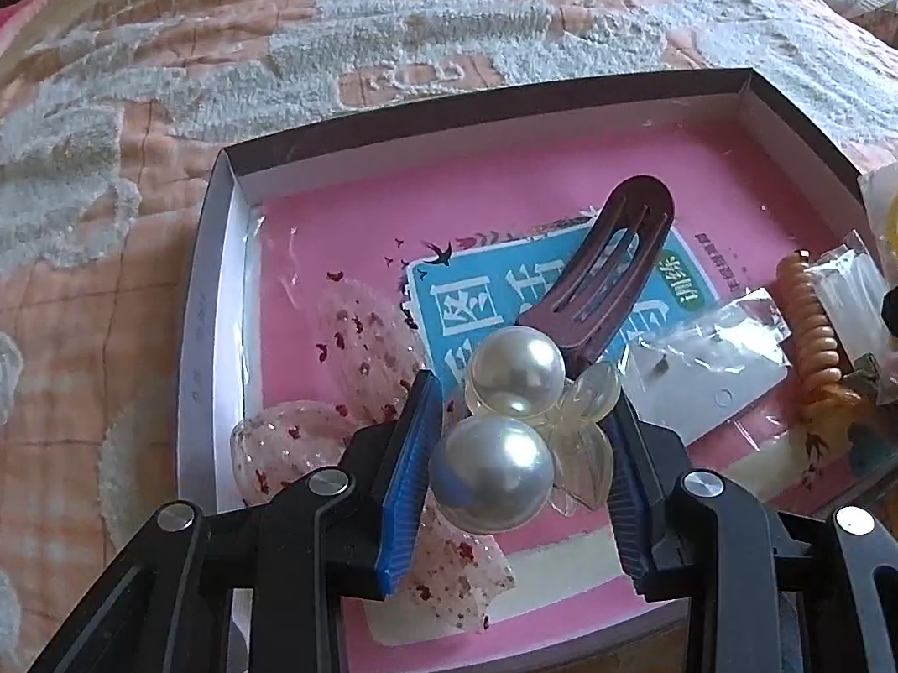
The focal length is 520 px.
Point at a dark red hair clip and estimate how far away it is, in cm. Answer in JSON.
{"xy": [602, 264], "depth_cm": 20.8}
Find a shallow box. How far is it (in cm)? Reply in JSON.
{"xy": [211, 315], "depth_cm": 17.3}
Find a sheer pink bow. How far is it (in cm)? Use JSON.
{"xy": [313, 441], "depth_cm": 13.3}
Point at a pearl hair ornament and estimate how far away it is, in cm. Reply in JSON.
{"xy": [504, 424], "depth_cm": 9.6}
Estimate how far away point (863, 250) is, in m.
0.193
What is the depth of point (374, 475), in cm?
8.2
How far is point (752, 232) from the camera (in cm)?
23.6
